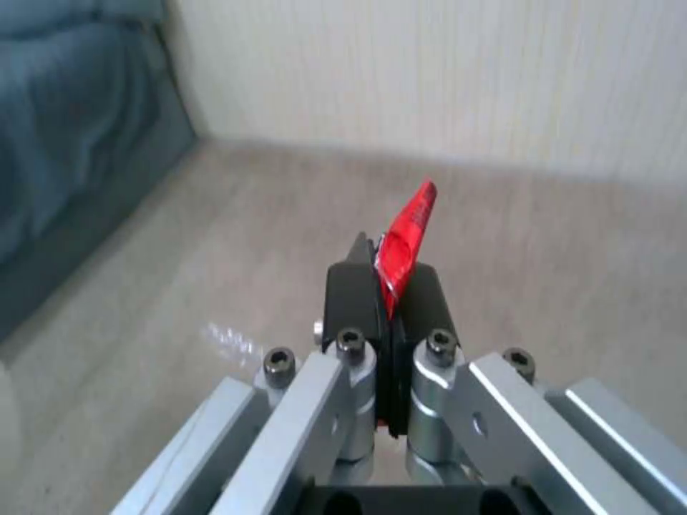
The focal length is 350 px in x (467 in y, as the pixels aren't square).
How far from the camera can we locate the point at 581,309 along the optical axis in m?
0.479

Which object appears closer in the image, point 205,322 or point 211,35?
point 205,322

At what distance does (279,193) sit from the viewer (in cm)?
79.2

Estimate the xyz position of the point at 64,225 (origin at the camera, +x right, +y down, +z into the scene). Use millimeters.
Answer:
(-572, -46, 710)

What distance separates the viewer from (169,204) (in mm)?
860

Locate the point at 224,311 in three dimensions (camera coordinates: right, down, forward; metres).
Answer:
(-0.211, 0.073, 0.614)

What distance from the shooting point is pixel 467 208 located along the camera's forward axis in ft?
2.101

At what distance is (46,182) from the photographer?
67.0 cm

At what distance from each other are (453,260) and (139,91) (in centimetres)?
76.3

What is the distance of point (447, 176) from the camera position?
70.8 centimetres

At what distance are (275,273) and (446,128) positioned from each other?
397 millimetres

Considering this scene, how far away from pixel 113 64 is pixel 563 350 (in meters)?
0.936

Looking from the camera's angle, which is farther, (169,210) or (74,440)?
(169,210)

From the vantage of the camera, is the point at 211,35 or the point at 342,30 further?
the point at 211,35

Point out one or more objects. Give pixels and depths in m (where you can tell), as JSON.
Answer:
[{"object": "floor", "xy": [214, 257], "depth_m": 0.708}, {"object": "red wrapper", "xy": [405, 239]}]

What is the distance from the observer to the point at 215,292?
0.648 m

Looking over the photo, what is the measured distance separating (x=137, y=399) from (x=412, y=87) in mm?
626

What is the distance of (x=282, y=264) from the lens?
0.653m
